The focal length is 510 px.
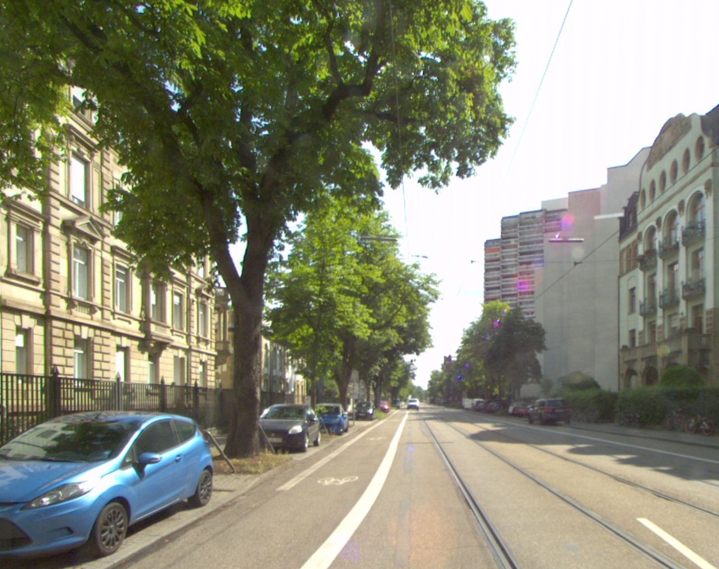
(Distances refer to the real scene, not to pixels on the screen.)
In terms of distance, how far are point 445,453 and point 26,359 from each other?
1601 centimetres

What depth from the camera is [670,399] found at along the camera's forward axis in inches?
851

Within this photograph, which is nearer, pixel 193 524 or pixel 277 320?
pixel 193 524

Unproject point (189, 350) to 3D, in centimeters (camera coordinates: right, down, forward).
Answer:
(-1031, 434, 3390)

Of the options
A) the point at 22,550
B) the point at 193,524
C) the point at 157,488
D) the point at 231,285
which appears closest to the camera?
the point at 22,550

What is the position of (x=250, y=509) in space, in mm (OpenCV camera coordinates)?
(-1779, 3668, 8178)

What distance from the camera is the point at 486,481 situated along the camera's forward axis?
9.49m

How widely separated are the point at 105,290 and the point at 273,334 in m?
9.66

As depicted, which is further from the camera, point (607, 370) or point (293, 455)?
point (607, 370)

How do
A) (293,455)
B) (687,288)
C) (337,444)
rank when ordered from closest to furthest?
1. (293,455)
2. (337,444)
3. (687,288)

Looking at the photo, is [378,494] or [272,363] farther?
[272,363]

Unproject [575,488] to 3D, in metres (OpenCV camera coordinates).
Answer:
(3.98, 3.67, 8.41)

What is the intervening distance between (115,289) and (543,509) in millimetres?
24494

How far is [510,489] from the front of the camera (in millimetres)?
8506

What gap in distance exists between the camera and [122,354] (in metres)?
27.2

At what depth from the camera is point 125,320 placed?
2734cm

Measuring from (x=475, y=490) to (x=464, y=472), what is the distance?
229 cm

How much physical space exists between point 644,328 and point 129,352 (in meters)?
33.9

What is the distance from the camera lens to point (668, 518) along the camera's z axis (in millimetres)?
6029

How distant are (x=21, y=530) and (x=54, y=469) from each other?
1.19 meters

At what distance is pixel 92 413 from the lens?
1400cm

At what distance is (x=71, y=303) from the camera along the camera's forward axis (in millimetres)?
23233

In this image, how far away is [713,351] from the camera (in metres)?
26.7
